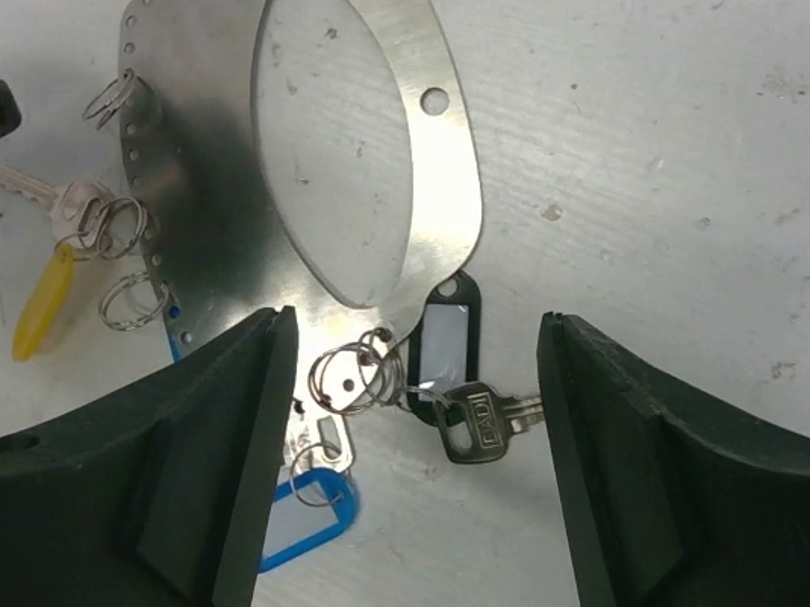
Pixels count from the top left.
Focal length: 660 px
[request] Robot, how far forward along the gripper's axis is the yellow-tagged key located at (47, 297) from your fingertips?
A: 5.2 centimeters B: 9.4 centimeters
[reply] A
[request] For alignment with the silver key located at (501, 417), would you move the gripper left or right?
A: left B: right
[reply] B
[request] Which side of the fingers is the yellow-tagged key located at (47, 297) on, and how far over?
A: right 13.2 centimeters B: left 13.2 centimeters
[reply] B
